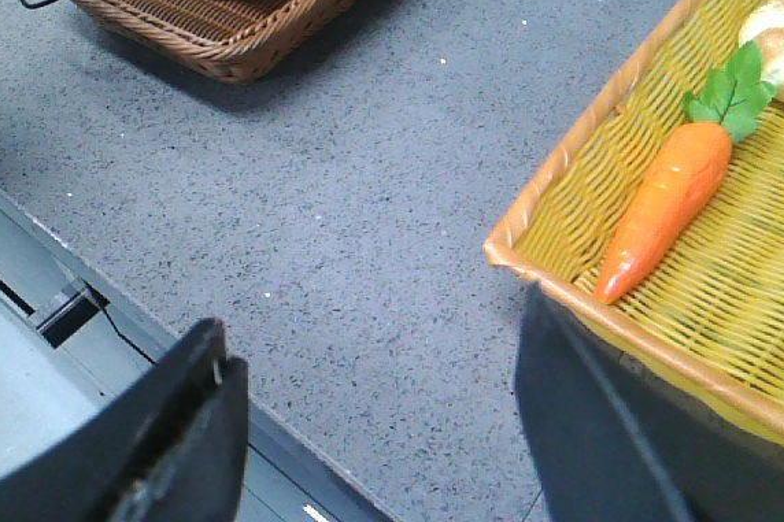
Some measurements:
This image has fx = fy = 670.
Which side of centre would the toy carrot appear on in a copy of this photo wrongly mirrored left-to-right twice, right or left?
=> right
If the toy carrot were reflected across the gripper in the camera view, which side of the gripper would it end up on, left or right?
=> left
